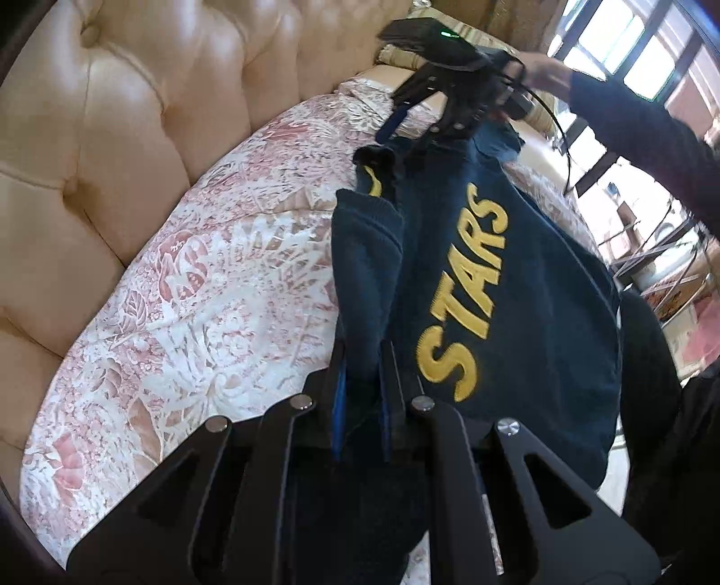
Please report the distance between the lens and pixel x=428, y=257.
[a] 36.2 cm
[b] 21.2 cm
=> b
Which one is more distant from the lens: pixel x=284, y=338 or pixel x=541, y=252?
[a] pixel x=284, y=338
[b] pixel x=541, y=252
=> b
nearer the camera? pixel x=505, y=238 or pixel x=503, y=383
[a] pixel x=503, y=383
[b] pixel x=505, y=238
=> a
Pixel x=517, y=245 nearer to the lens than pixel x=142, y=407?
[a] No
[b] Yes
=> a
